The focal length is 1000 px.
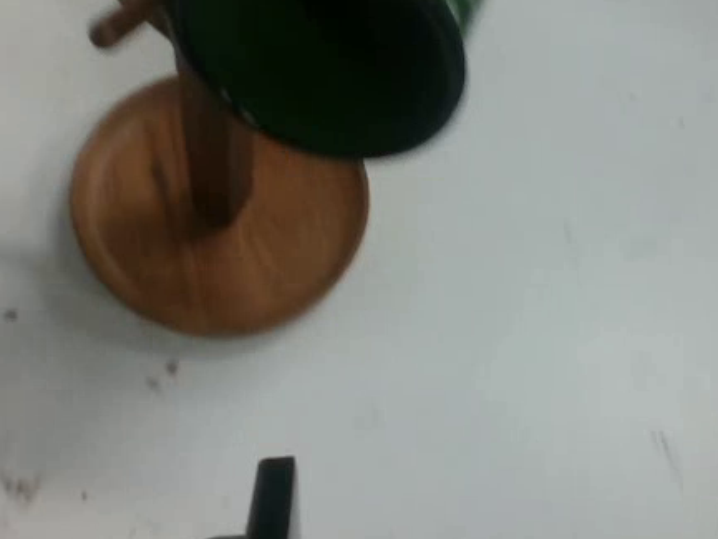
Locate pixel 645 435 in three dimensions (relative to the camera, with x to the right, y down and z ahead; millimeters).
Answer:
(143, 83, 500)

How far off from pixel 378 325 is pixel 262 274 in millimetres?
64

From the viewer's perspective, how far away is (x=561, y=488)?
1.594 feet

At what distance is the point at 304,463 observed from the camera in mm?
478

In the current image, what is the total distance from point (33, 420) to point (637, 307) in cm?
30.8

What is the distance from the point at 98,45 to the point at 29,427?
245mm

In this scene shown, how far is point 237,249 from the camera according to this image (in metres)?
0.50

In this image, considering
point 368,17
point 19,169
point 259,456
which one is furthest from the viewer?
point 19,169

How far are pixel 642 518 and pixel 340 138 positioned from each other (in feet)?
0.89

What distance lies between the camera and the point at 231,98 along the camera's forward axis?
31.9 centimetres

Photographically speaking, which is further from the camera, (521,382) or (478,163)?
(478,163)

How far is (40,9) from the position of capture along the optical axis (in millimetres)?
561

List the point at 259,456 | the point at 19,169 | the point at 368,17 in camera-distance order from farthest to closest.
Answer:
the point at 19,169
the point at 259,456
the point at 368,17

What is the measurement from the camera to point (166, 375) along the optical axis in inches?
19.24

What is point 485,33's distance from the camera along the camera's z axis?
58.5 centimetres

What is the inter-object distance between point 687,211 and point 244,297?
0.812 feet

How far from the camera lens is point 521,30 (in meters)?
0.59

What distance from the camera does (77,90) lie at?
21.43 inches

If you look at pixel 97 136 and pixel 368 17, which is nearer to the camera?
pixel 368 17

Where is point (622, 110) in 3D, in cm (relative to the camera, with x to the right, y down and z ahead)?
(15.0, -9.1, 57.3)

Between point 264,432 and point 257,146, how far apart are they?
151 mm

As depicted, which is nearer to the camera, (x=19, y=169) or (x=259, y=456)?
(x=259, y=456)

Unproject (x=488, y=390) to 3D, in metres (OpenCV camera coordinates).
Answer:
(0.065, 0.061, 0.502)
